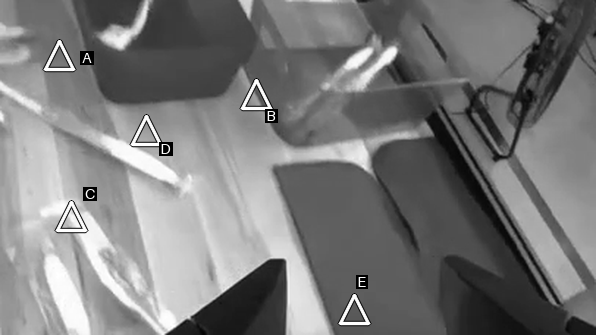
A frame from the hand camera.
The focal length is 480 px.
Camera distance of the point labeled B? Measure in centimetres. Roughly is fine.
46 centimeters
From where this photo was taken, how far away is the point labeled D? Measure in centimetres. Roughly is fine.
39 centimeters
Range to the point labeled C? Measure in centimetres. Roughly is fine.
33 centimeters
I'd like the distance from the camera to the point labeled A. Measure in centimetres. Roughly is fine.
41 centimeters
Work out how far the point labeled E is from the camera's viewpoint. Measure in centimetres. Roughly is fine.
36 centimeters
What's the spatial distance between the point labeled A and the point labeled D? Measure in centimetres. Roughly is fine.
10 centimeters
